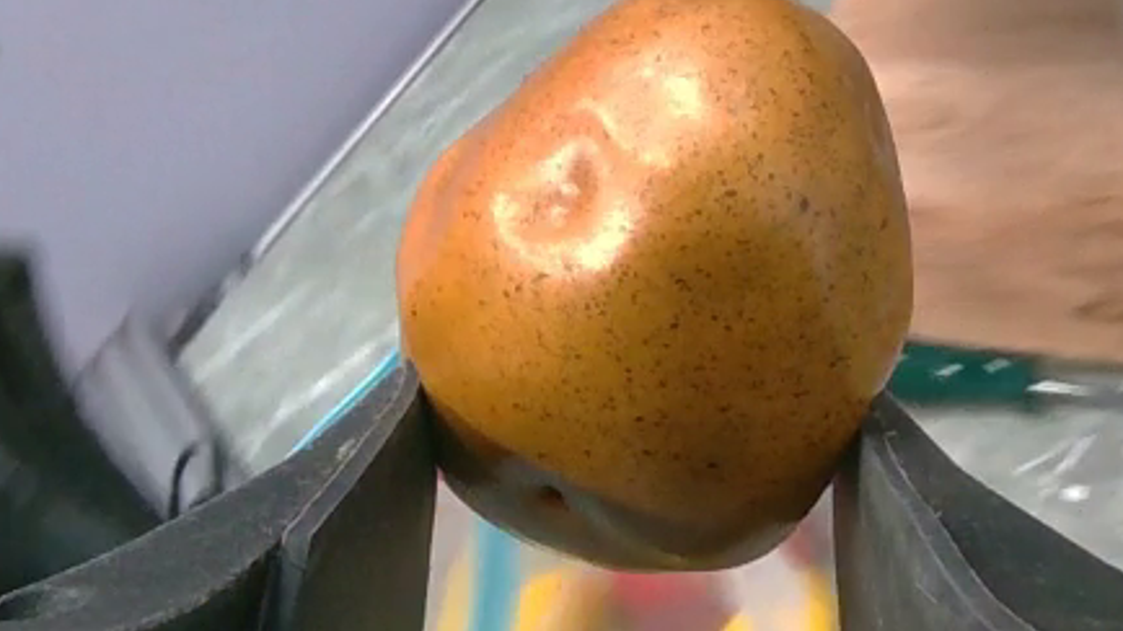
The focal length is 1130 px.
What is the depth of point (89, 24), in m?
0.672
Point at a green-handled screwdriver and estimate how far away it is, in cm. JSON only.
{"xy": [943, 373], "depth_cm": 43.7}
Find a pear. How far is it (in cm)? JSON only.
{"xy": [653, 249], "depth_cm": 10.7}
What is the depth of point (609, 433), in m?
0.114
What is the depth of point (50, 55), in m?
0.666
